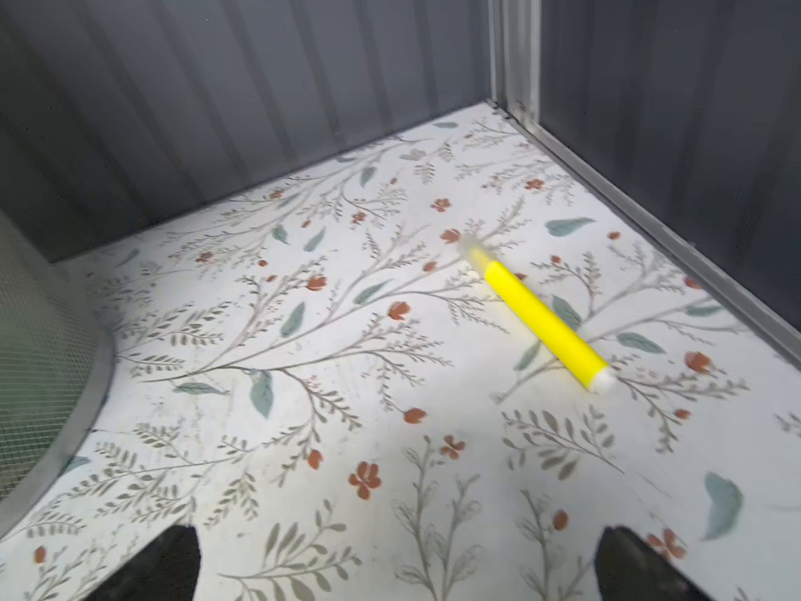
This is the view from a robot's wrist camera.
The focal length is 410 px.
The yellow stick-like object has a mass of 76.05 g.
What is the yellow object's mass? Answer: 76.05 g
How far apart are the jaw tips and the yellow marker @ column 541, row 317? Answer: about 6.4 inches
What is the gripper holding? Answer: The gripper isn't holding anything.
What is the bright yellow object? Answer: A marker or similar pen-like stick
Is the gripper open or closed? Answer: The gripper is open.
